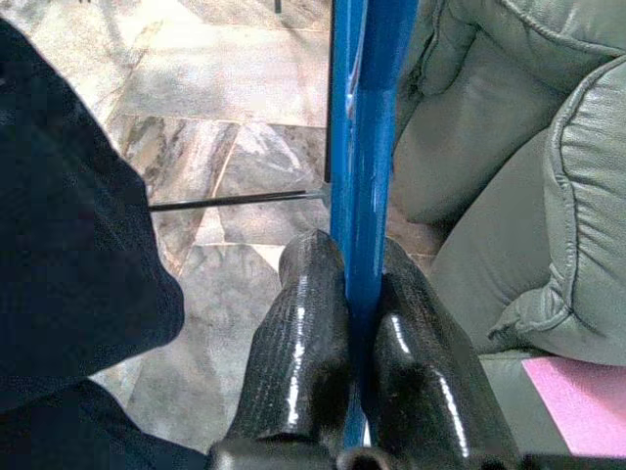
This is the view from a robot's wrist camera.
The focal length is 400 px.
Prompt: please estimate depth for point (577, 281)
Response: Approximately 12 inches

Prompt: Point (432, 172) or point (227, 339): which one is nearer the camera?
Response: Point (432, 172)

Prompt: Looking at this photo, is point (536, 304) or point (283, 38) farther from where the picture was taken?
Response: Point (283, 38)

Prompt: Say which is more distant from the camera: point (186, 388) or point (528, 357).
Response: Point (186, 388)

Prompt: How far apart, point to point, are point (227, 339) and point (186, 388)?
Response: Approximately 4 inches

